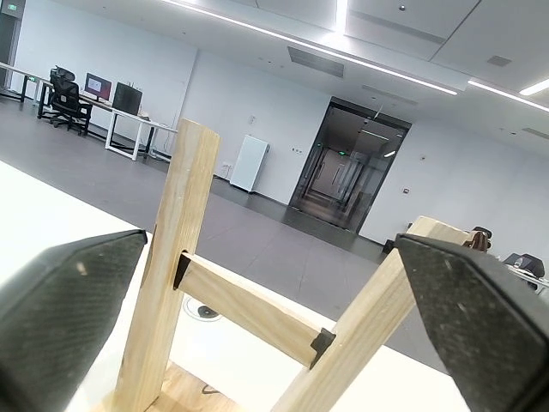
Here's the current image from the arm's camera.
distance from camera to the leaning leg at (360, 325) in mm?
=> 148 millimetres
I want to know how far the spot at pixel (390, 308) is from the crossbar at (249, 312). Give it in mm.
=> 88 millimetres
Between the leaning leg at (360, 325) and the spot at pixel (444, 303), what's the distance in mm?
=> 89 millimetres
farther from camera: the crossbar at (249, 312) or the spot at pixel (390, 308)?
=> The crossbar at (249, 312)
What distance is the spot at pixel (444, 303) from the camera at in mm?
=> 68 millimetres
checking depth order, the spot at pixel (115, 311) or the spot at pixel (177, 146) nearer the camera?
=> The spot at pixel (115, 311)
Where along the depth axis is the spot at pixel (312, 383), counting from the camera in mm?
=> 155 millimetres
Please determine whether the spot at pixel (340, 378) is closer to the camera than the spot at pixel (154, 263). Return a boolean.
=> True
